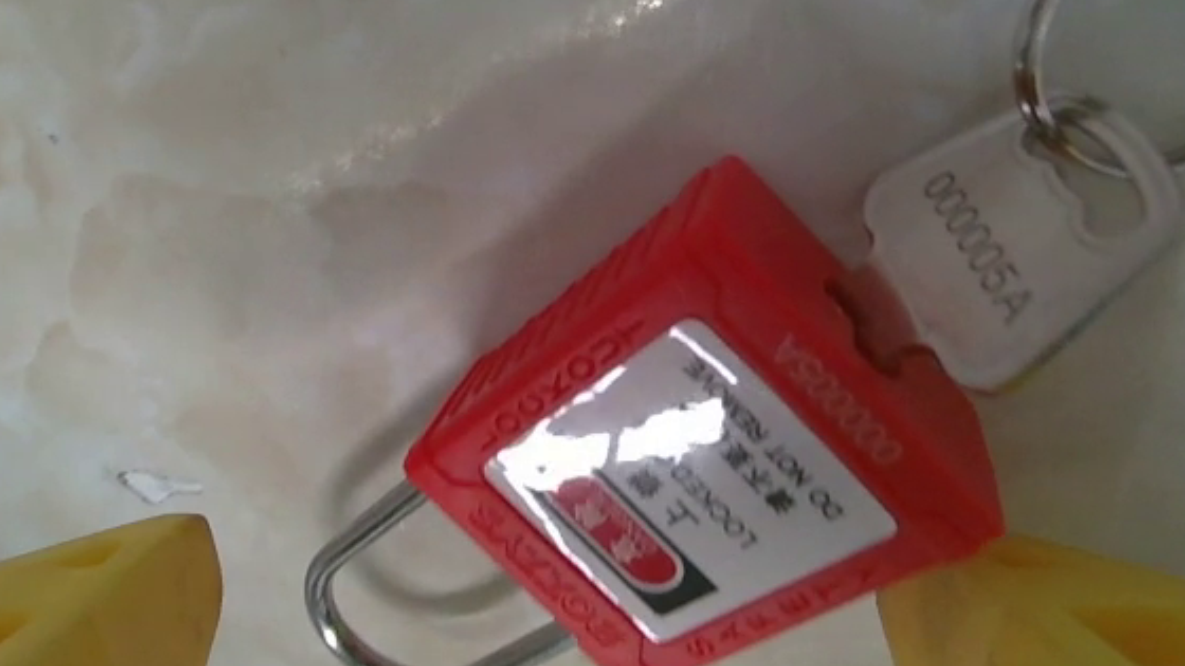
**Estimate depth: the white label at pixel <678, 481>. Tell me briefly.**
Depth: 7.8 centimeters.

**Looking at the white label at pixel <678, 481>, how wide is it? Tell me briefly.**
I'd estimate 2.7 centimeters.

